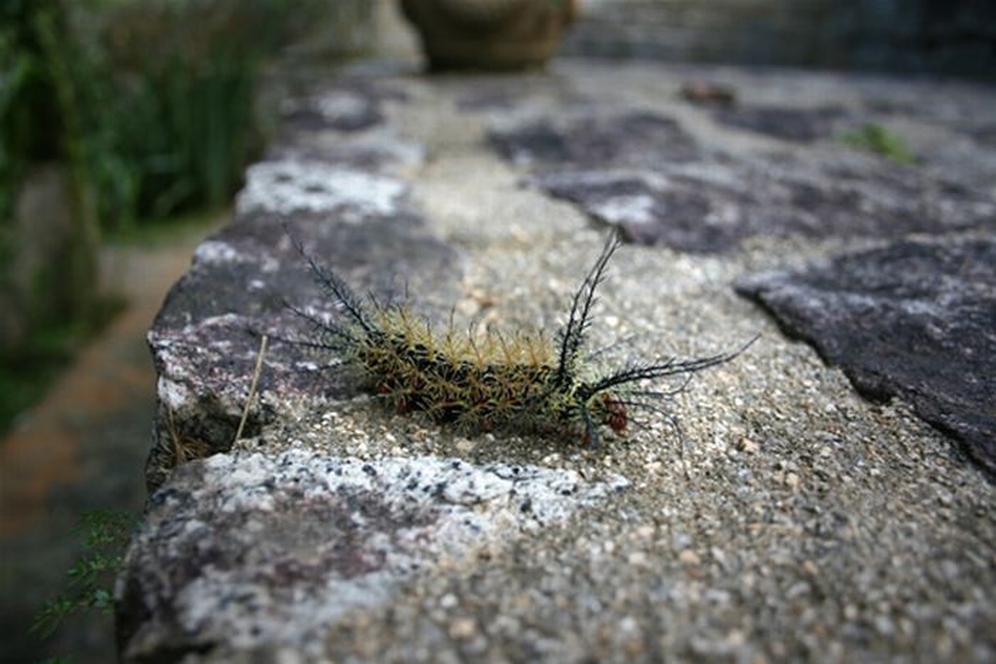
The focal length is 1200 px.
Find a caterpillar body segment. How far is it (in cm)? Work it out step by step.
Location: (491, 366)
Edge pixels: (295, 310), (739, 353)
Size in pixels = √((739 − 295)² + (353 − 310)²) = 446 px
Physical size ≈ 8.0 cm
Distance from the camera = focal length × physical size / size in pixels = 1200 × 8.0 / 446 = 21.5 cm
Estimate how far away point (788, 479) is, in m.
0.203
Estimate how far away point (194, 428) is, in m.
0.222
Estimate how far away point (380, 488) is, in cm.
20.1
